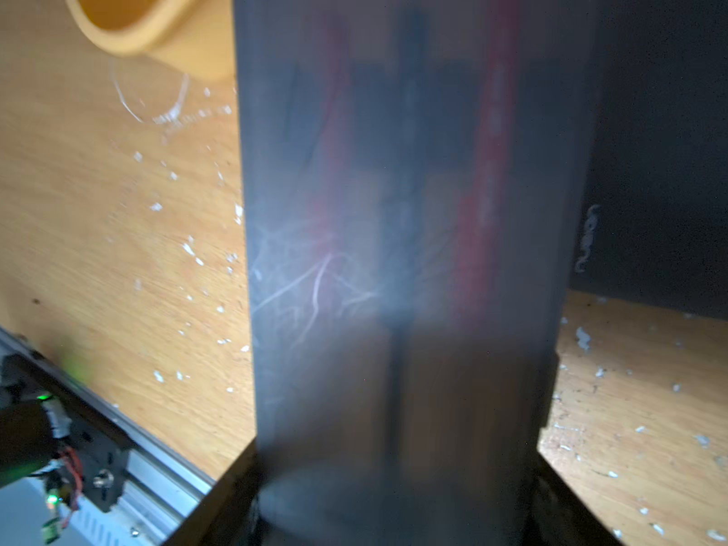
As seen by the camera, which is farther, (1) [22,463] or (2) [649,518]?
(1) [22,463]

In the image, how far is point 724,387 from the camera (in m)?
0.13

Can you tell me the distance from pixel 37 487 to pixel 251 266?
1.570 feet

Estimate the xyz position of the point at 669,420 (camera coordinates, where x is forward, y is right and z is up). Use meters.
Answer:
(0.140, 0.145, -0.066)

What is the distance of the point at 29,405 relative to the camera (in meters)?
0.30

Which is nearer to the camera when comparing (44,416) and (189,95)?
(189,95)

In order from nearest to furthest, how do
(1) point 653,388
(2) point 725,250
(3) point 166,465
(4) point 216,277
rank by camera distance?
(2) point 725,250
(1) point 653,388
(4) point 216,277
(3) point 166,465

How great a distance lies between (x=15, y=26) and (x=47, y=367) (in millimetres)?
331

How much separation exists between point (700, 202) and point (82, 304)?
1.498ft

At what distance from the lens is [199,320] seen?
0.25m

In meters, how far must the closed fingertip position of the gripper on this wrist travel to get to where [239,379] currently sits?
0.18

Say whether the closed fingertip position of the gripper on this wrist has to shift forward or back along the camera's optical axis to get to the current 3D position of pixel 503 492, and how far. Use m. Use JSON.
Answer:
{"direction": "back", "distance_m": 0.028}

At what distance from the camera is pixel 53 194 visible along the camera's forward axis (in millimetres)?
320

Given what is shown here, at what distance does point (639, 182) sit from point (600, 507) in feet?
0.49

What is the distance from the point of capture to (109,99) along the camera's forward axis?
0.918 ft

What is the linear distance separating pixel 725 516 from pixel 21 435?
0.49 metres

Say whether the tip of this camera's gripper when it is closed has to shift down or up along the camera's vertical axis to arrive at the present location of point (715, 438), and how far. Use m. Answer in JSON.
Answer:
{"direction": "down", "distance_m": 0.021}

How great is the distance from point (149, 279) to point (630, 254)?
33.3 cm

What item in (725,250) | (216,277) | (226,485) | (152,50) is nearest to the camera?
(226,485)

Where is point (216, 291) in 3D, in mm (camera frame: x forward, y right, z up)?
(244, -115, -14)

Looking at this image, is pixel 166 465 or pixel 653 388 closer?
pixel 653 388

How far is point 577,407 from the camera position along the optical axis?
0.15 m

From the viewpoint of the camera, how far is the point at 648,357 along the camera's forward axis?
0.14 m

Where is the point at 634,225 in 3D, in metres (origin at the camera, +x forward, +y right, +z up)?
(0.122, 0.112, 0.018)

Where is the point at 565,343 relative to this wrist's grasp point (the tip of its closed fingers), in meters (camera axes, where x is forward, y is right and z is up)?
(0.060, 0.096, 0.016)

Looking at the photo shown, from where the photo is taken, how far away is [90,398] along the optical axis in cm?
31.1

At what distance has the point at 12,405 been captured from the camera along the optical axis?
0.957 ft
